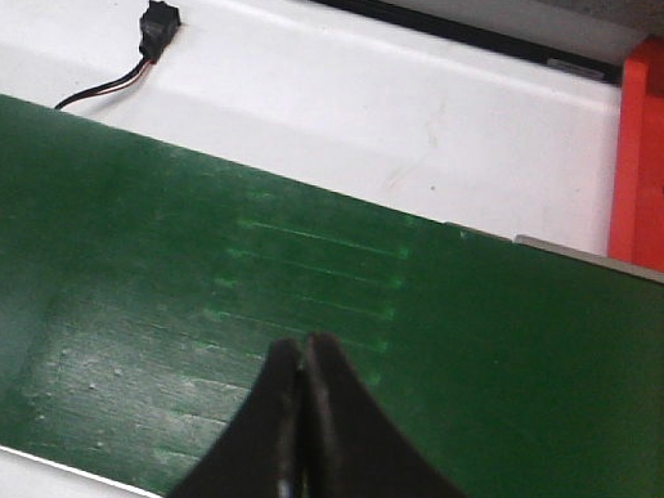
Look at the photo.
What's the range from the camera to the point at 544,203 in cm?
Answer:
About 38.6 centimeters.
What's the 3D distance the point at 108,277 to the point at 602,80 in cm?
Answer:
About 34.3 centimeters.
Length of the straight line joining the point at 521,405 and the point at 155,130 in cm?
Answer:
About 26.1 centimeters.
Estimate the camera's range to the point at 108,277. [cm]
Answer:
About 27.4 centimeters.
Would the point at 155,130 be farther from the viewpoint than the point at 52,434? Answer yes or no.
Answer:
Yes.
